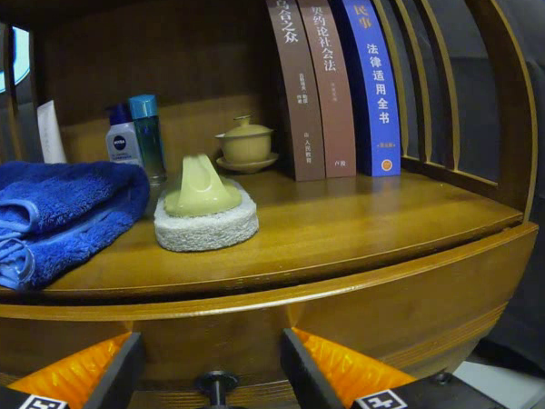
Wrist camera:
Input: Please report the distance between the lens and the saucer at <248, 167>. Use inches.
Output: The depth is 15.4 inches.
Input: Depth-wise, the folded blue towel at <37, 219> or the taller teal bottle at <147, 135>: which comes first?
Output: Going with the folded blue towel.
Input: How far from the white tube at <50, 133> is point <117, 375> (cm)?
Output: Estimated: 40.4 centimeters.
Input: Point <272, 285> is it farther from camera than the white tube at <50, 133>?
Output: no
